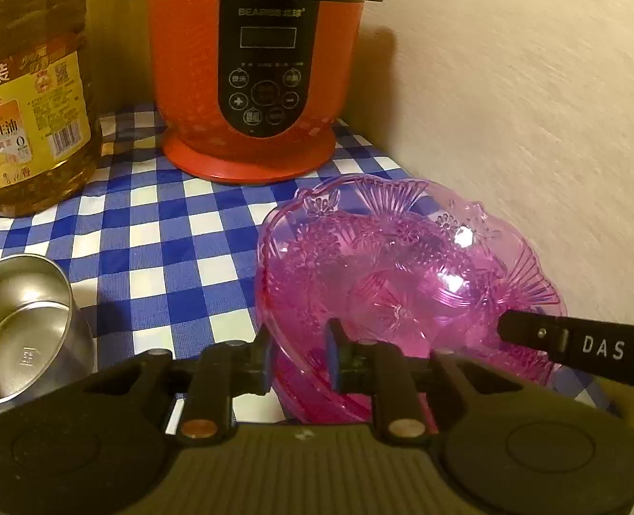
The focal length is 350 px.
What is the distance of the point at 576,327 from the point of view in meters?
0.108

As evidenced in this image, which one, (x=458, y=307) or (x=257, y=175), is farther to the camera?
(x=257, y=175)

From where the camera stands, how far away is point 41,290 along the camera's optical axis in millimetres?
199

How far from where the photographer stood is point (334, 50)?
10.67 inches

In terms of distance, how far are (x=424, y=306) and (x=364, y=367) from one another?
0.429ft

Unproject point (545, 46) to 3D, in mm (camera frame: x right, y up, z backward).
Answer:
(188, 166, -203)

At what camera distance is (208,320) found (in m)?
0.229

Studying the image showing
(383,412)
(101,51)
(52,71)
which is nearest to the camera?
(383,412)

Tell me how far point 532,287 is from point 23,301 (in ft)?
1.172

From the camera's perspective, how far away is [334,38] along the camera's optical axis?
0.259 metres

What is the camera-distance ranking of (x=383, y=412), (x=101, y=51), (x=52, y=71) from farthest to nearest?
(x=101, y=51)
(x=52, y=71)
(x=383, y=412)

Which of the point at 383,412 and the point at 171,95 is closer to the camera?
the point at 383,412

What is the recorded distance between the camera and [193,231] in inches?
11.28

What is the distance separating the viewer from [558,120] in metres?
0.219

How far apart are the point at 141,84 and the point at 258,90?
0.269 m

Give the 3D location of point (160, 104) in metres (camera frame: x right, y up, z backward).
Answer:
(-0.155, 0.151, -0.302)

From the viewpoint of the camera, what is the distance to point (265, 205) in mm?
323

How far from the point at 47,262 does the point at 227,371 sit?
18.0 centimetres

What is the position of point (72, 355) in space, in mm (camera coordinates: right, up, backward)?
(-136, -57, -158)

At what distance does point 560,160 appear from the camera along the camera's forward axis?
22.9 centimetres

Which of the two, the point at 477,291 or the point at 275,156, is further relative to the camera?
the point at 275,156

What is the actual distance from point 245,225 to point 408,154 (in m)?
0.215

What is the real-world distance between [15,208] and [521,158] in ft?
1.574
